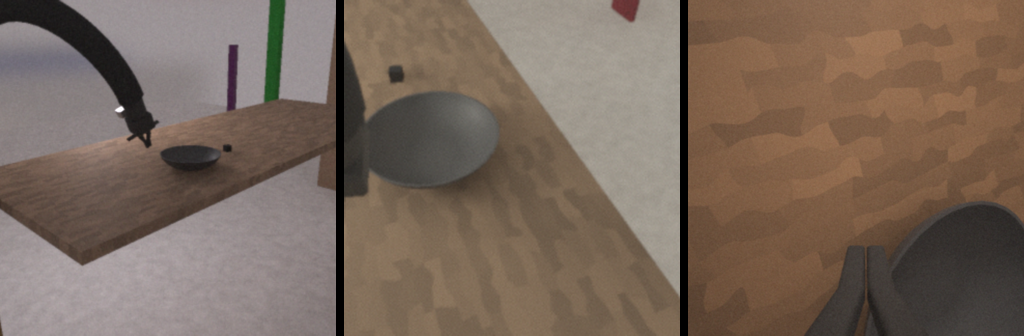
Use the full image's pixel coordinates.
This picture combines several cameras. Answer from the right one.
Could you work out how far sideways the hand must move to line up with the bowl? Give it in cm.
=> 10.6 centimeters to the right
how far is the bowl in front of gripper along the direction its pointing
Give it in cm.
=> 8.7 centimeters
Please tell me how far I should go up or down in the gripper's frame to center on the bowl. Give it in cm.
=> 9.8 centimeters down
